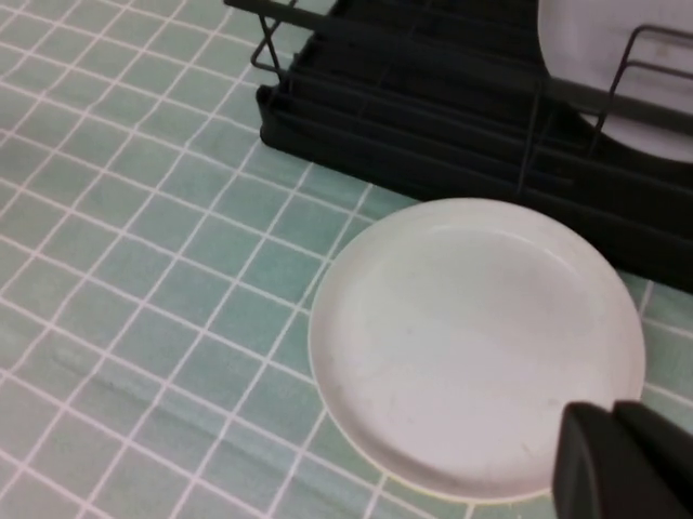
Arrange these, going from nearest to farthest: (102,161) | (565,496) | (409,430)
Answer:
(565,496) < (409,430) < (102,161)

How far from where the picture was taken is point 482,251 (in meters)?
0.44

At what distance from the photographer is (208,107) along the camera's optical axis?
1.791 feet

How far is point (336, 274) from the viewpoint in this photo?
43.3 cm

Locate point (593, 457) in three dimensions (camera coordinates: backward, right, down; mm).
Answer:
(-93, 36, 27)

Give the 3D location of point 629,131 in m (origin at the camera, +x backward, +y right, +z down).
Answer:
(-0.434, 0.192, -0.090)

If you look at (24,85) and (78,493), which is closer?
(78,493)

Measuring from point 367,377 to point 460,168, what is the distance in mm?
166

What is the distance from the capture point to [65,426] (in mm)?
425

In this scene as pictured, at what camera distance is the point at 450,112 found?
50.2 centimetres

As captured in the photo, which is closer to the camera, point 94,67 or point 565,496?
point 565,496

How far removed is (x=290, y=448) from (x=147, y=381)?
0.354ft

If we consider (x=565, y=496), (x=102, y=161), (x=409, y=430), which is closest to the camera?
(x=565, y=496)

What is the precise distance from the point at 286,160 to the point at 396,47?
0.14 metres

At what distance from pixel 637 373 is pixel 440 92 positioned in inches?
10.08

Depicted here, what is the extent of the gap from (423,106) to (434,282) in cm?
15.3

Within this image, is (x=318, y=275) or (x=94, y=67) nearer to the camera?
(x=318, y=275)

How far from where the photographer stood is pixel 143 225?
0.50m

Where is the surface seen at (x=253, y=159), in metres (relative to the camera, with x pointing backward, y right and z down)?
(-0.514, -0.066, -0.085)

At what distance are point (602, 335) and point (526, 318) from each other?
0.148 feet

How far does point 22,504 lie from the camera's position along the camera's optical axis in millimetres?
403

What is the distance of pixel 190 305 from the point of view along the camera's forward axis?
0.46m

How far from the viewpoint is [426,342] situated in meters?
0.42
